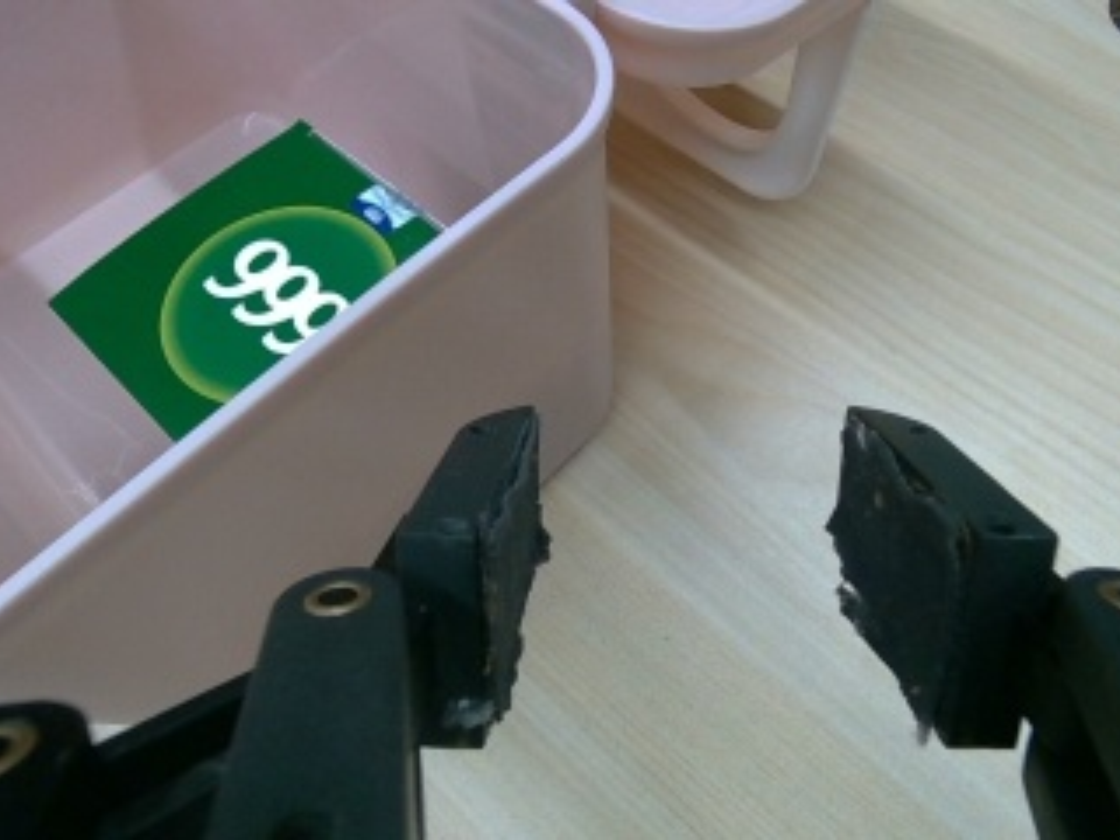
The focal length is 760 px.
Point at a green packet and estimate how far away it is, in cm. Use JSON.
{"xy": [225, 281], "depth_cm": 17.4}
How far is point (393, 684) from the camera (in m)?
0.058
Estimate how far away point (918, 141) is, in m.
0.291
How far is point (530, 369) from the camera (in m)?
0.171
